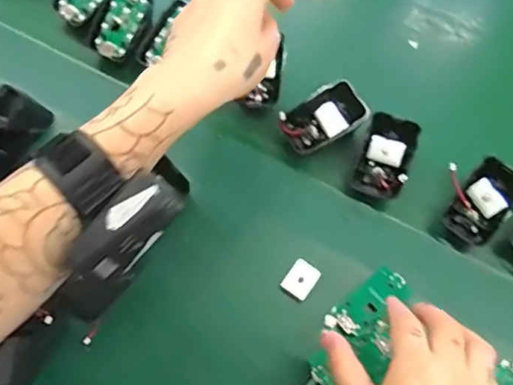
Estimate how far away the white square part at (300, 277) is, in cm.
44.0
